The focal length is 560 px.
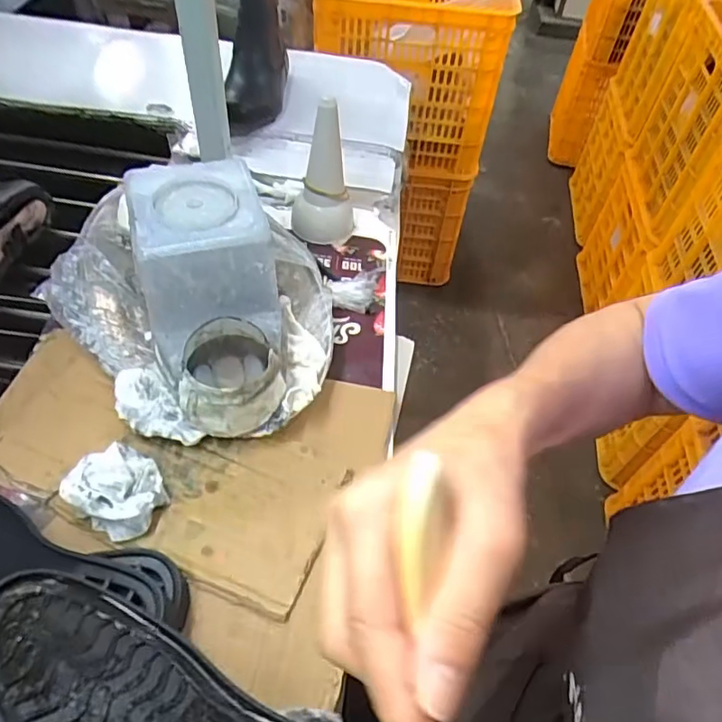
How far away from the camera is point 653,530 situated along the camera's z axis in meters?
0.234

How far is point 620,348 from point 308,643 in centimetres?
26.5

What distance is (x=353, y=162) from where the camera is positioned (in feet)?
2.351

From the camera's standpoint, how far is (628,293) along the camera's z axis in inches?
55.68

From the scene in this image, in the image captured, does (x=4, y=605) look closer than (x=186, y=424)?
Yes

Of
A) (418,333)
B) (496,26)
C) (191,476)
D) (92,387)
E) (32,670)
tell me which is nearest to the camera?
(32,670)

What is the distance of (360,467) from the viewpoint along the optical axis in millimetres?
434

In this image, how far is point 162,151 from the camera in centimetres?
75.8

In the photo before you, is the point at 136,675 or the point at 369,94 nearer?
the point at 136,675

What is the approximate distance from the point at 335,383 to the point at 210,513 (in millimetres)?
152

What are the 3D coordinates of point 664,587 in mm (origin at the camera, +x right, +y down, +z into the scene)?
(115, 85, 211)

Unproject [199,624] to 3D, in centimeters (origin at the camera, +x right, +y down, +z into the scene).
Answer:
(-10.5, 17.0, 36.2)

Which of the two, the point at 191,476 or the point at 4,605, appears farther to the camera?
the point at 191,476

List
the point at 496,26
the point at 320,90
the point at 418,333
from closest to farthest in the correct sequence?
the point at 320,90 → the point at 496,26 → the point at 418,333

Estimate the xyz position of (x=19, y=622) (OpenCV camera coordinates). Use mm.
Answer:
(-148, 114, 243)

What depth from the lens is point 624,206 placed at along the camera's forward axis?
1467 millimetres

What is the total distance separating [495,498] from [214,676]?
0.151 metres

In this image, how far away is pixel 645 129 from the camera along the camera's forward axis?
1446 mm

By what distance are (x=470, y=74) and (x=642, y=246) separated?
57.0 centimetres

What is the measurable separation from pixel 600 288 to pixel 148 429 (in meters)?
1.485

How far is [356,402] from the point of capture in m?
0.483

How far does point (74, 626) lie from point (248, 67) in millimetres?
757

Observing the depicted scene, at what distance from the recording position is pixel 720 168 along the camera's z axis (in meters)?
1.013
